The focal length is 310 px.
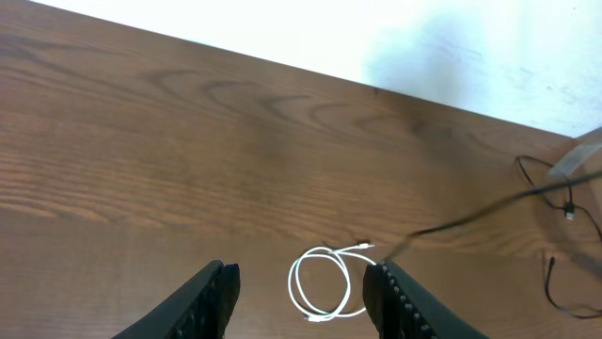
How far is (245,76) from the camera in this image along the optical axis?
588 mm

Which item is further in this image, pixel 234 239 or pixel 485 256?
pixel 485 256

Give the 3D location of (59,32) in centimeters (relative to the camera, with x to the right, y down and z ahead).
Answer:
(-40.6, -22.9, 50.4)

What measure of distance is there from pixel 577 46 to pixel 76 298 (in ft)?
2.994

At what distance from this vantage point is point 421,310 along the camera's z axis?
65 millimetres

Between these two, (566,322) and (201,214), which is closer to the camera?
(201,214)

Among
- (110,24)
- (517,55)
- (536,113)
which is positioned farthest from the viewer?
(536,113)

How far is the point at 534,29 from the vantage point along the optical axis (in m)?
0.538

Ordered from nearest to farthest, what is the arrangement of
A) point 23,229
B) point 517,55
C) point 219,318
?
point 219,318
point 23,229
point 517,55

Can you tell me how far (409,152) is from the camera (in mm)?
649

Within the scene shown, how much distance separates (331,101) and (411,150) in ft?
0.659

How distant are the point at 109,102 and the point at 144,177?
142mm

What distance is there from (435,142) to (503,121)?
0.855ft

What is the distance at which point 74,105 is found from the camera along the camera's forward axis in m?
0.468

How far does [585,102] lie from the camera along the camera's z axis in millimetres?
720

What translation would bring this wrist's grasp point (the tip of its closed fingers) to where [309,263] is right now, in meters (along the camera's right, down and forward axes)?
(0.012, 0.116, 0.397)

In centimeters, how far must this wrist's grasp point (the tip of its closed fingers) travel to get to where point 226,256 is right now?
39.0

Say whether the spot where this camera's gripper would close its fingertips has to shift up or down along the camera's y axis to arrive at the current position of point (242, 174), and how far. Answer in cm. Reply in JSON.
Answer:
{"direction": "up", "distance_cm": 2.6}

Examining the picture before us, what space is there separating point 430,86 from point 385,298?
0.687 meters

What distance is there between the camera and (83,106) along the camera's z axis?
47.1 cm

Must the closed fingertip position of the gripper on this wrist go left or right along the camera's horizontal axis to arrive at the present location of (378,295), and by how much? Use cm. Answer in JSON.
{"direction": "right", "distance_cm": 2.5}

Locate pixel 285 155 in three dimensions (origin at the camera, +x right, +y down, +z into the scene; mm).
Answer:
(-32, -25, 551)

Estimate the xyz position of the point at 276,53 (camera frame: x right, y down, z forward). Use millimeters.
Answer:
(-54, -230, 602)

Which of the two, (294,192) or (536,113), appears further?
(536,113)

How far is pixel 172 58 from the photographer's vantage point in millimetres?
553

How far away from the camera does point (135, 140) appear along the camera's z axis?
477 mm

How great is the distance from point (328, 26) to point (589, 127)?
78.9 cm
